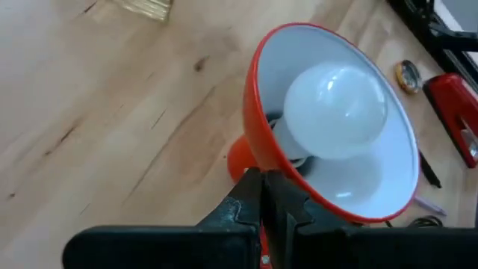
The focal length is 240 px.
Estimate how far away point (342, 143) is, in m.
0.133
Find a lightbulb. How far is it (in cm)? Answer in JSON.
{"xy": [329, 126], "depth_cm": 13.2}
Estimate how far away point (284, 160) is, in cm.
10.6
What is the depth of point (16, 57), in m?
0.181
